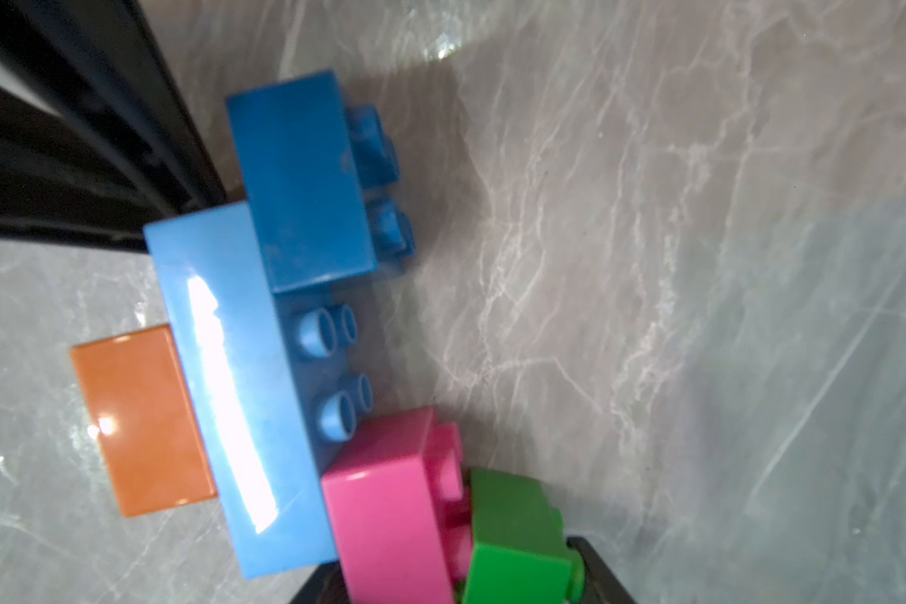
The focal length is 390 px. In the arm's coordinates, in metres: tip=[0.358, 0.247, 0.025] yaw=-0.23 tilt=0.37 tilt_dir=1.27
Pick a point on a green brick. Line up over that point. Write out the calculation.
Green brick: pixel (526, 570)
Going straight down, the gripper lands at: (464, 558)
Error right in the image ≈ 0.011 m
Error up in the image ≈ 0.012 m (as if seen from straight overhead; perspective puts the point's pixel below the landing spot)
Image right, in the arm's axes = (cos(yaw), sin(yaw)) = (cos(-0.23), sin(-0.23)) = (0.974, -0.228)
Image up, in the arm's axes = (-sin(yaw), cos(yaw)) = (0.228, 0.974)
Move = error right × image right + error up × image up = 0.011 × (0.974, -0.228) + 0.012 × (0.228, 0.974) = (0.013, 0.009) m
Target = tip + move = (0.358, 0.247) + (0.013, 0.009) = (0.371, 0.256) m
Distance to move = √(0.013² + 0.009²) = 0.016 m
Already lined up (within 0.02 m)? 0.016 < 0.02, so yes
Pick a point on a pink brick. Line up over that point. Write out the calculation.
Pink brick: pixel (395, 493)
Going straight down, the gripper lands at: (464, 558)
Error right in the image ≈ -0.014 m
Error up in the image ≈ 0.026 m
Image right, in the arm's axes = (cos(yaw), sin(yaw)) = (cos(-0.23), sin(-0.23)) = (0.974, -0.228)
Image up, in the arm's axes = (-sin(yaw), cos(yaw)) = (0.228, 0.974)
Move = error right × image right + error up × image up = -0.014 × (0.974, -0.228) + 0.026 × (0.228, 0.974) = (-0.008, 0.029) m
Target = tip + move = (0.358, 0.247) + (-0.008, 0.029) = (0.350, 0.276) m
Distance to move = √((-0.008)² + 0.029²) = 0.030 m
Already lined up (within 0.02 m)? 0.030 ≥ 0.02, so no
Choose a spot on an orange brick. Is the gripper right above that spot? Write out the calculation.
Orange brick: pixel (142, 464)
Going straight down, the gripper lands at: (464, 558)
Error right in the image ≈ -0.061 m
Error up in the image ≈ 0.031 m
Image right, in the arm's axes = (cos(yaw), sin(yaw)) = (cos(-0.23), sin(-0.23)) = (0.974, -0.228)
Image up, in the arm's axes = (-sin(yaw), cos(yaw)) = (0.228, 0.974)
Move = error right × image right + error up × image up = -0.061 × (0.974, -0.228) + 0.031 × (0.228, 0.974) = (-0.052, 0.044) m
Target = tip + move = (0.358, 0.247) + (-0.052, 0.044) = (0.306, 0.291) m
Distance to move = √((-0.052)² + 0.044²) = 0.068 m
Lined up (within 0.02 m)? 0.068 ≥ 0.02, so no
